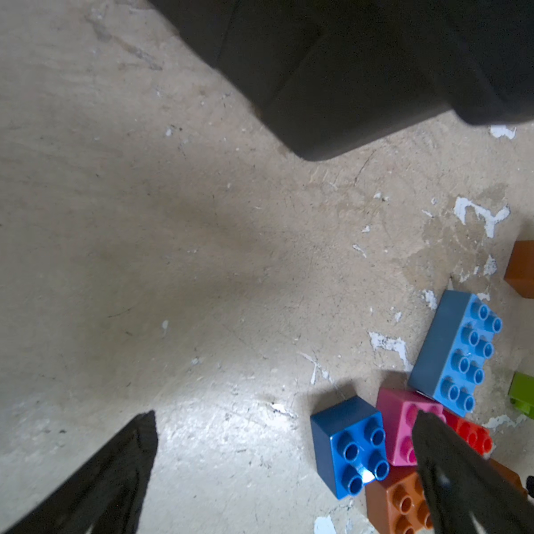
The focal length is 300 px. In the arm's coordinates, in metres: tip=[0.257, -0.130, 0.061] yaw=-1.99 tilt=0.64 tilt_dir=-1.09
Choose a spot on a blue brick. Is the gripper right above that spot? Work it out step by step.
Blue brick: pixel (349, 446)
Spot straight below the gripper: (243, 377)
Error right in the image: about 0.047 m
Error up in the image: about -0.031 m
Image right, in the arm's axes = (cos(yaw), sin(yaw)) = (cos(-1.99), sin(-1.99)) = (-0.407, -0.913)
Image up, in the arm's axes = (-sin(yaw), cos(yaw)) = (0.913, -0.407)
Move = error right * image right + error up * image up = 0.047 * (-0.407, -0.913) + (-0.031) * (0.913, -0.407) = (-0.047, -0.030) m
Target = tip + move = (0.257, -0.130) + (-0.047, -0.030) = (0.210, -0.160) m
Distance to move = sqrt((-0.047)^2 + (-0.030)^2) = 0.056 m
Lined up (within 0.02 m)? 0.056 >= 0.02, so no
